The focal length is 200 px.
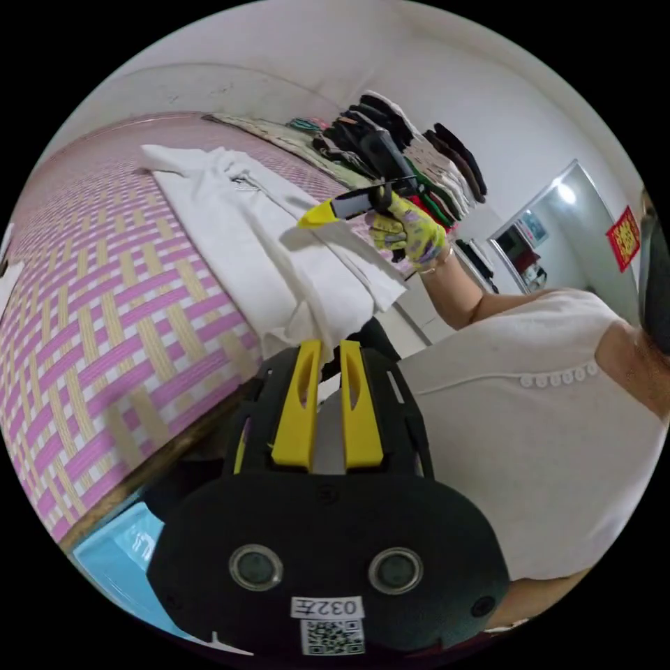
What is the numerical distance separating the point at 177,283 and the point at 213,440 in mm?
149

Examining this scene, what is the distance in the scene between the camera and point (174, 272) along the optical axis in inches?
5.86

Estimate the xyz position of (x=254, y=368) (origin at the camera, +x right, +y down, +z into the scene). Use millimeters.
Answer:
(-72, 23, 158)

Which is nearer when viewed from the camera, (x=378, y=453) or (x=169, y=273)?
(x=378, y=453)

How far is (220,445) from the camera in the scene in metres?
0.12

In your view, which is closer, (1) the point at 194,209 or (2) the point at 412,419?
(2) the point at 412,419

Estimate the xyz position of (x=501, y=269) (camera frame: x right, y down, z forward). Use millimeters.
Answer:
(1530, -687, 1375)

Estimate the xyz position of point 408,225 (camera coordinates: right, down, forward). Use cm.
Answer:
(10.6, -17.5, 25.3)

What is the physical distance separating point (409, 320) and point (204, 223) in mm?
1965

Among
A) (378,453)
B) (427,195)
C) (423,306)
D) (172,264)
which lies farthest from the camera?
(423,306)

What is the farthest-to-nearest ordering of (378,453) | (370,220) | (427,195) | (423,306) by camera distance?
(423,306) > (427,195) > (370,220) > (378,453)

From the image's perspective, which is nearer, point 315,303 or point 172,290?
point 172,290

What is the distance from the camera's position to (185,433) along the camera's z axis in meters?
0.10

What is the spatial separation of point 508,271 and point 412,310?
106.5 centimetres

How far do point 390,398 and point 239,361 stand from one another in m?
0.13

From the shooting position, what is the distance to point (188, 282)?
0.506ft

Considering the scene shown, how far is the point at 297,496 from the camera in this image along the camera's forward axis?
0.146ft

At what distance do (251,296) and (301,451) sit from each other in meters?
0.17

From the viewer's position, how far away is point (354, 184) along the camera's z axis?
0.65m

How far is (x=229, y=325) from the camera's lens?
161 millimetres

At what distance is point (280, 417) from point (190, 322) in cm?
13.3

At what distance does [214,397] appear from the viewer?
12.8cm

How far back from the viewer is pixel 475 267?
1.30 metres
